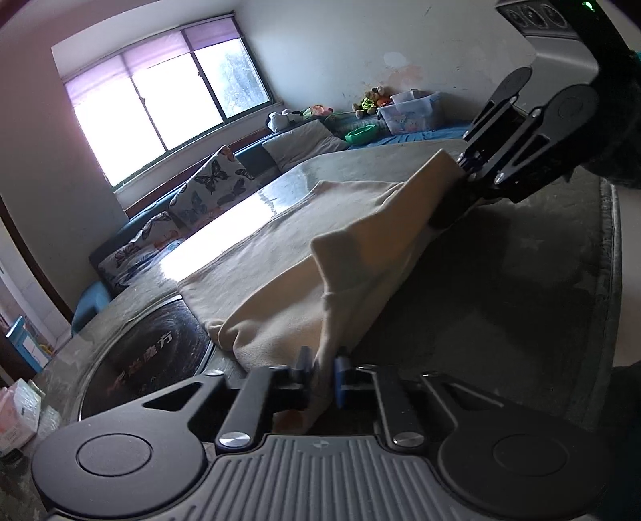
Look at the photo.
What's the camera depth reading for the surface at (232, 140)? [cm]
267.4 cm from the camera.

Hey, which is nearer the camera, the surface at (214, 311) or the surface at (351, 229)?
The surface at (351, 229) is closer.

From the camera's point of view, which is nearer: the surface at (422, 169) or the surface at (547, 113)?
The surface at (547, 113) is the nearer one.

What's the camera's distance to the surface at (488, 136)? [cm]
Roughly 17.2 cm.

What is the distance between the camera and the surface at (97, 198)? [cm]
Maybe 158.3 cm.

Determine the distance from the surface at (214, 311) to the surface at (351, 229). [cm]
It's about 19.4 cm.

